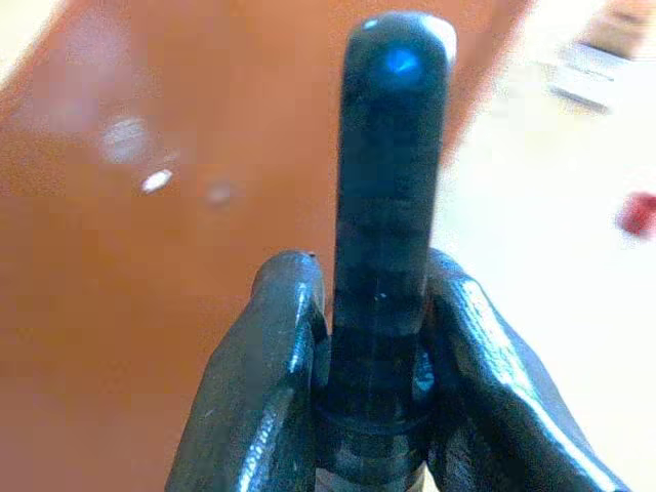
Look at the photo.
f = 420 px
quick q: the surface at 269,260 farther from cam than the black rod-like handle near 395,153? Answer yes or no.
Yes.
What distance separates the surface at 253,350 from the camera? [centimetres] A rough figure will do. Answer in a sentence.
I'd say 6 centimeters.
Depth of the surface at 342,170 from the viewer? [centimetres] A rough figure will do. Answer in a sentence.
I'd say 6 centimeters.
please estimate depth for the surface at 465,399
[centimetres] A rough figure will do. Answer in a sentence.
I'd estimate 6 centimeters.
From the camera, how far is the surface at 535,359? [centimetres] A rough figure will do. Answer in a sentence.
Its depth is about 6 centimeters.
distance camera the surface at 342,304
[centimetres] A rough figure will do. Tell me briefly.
6 centimeters from the camera.
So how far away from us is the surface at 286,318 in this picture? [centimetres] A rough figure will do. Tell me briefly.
Close to 7 centimeters.
